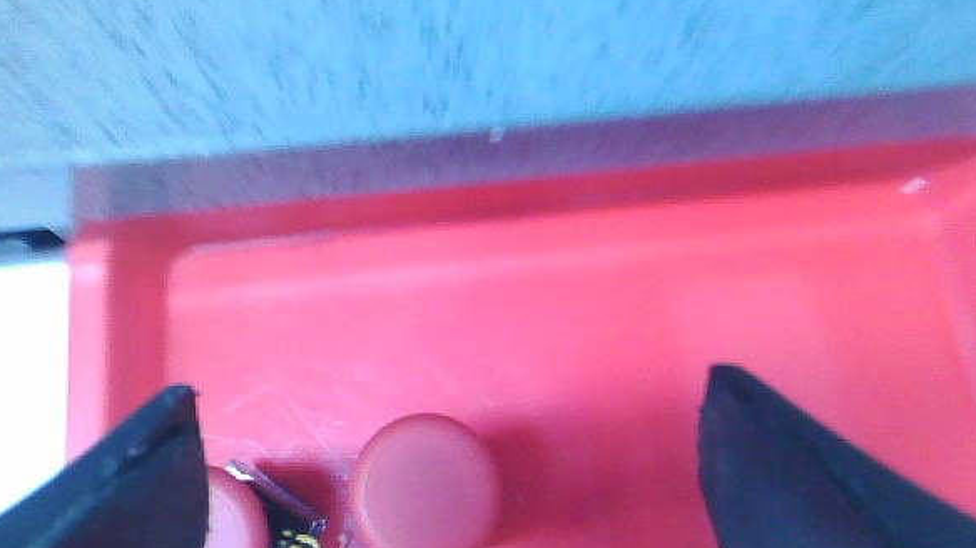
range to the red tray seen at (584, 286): 0.30 m
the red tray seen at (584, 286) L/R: Right
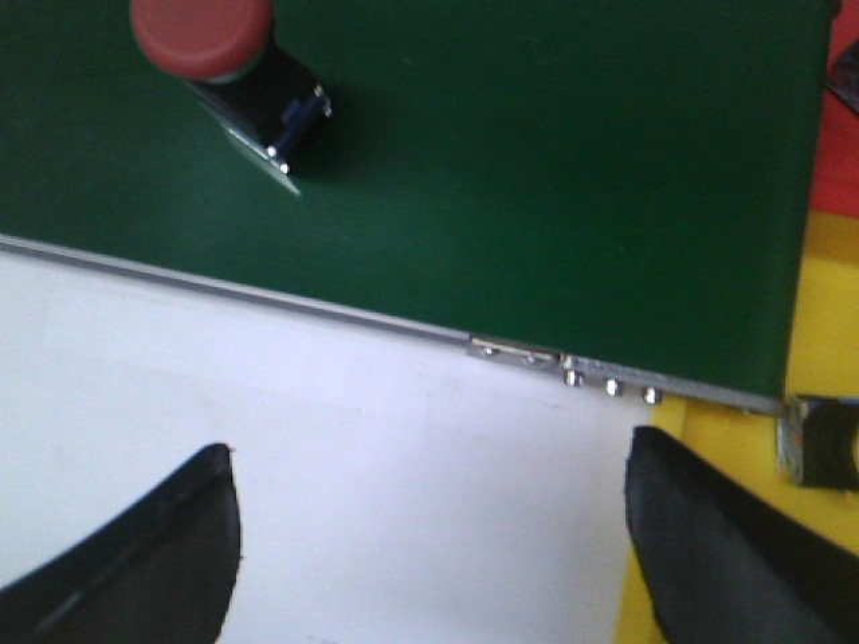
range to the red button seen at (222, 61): 0.18 m
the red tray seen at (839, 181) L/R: Right
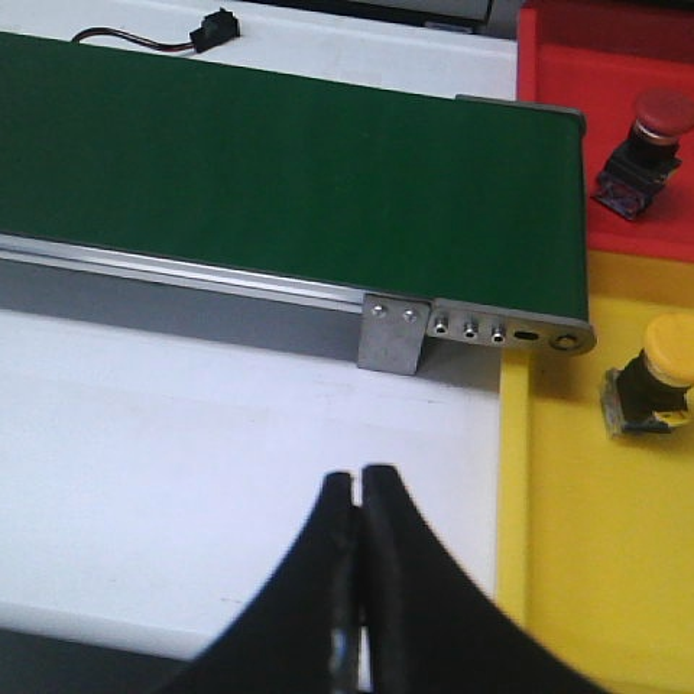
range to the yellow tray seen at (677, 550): 0.35 m
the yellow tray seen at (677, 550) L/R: Right
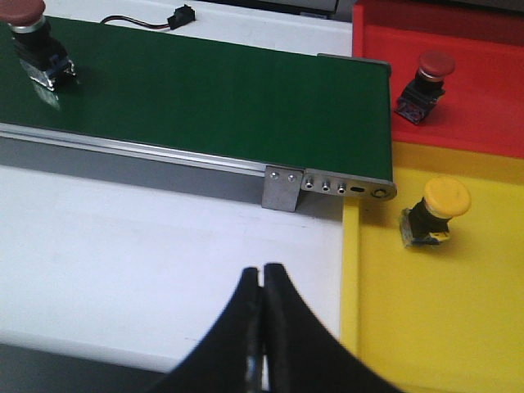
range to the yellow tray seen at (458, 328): 0.34 m
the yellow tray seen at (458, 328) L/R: Right
